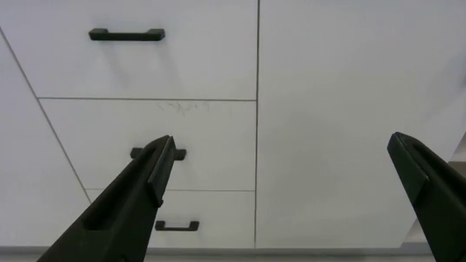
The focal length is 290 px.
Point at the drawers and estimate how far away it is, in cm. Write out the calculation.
Pixel: (150, 65)
Edge pixels: (13, 49), (255, 49)
Size in the image = 255 - 13 = 242 px
Actual size ≈ 37.6 cm
Depth = focal length · actual size / size in the image = 290 · 37.6 / 242 = 45.1 cm
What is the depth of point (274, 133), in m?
0.53
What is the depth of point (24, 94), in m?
0.49
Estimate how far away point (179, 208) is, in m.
0.66
